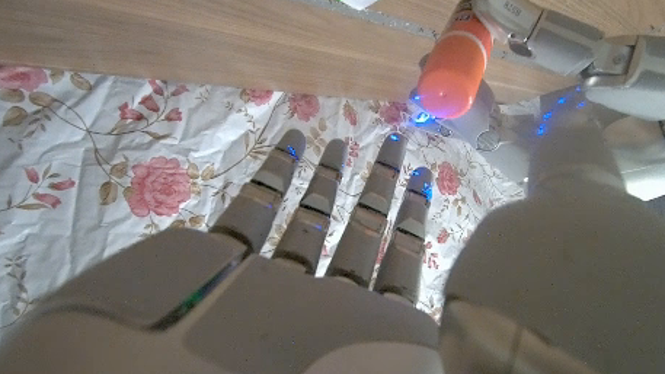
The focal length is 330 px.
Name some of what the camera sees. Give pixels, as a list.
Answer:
- cap [453, 67]

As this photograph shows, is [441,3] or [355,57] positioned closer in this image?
[441,3]

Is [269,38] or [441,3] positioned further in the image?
[269,38]

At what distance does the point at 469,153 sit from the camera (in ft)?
2.791

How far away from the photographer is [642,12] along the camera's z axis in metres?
0.413

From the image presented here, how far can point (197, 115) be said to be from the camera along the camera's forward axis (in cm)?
52.6

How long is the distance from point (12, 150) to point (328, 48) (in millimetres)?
386

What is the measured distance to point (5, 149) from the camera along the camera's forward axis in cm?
42.4

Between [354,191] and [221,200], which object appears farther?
[354,191]

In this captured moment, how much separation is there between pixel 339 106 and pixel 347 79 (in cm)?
9.6

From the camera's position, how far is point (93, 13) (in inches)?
13.34

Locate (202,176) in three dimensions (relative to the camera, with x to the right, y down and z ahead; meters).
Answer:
(-0.194, -0.013, 0.527)

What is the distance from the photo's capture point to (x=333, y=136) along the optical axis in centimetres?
63.4

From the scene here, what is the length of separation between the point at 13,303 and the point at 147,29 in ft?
1.067

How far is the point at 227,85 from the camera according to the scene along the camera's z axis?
1.763 ft

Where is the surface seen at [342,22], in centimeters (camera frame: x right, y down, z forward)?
(1.4, -17.5, 38.6)

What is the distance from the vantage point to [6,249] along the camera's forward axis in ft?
1.367

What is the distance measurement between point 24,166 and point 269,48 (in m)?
0.314
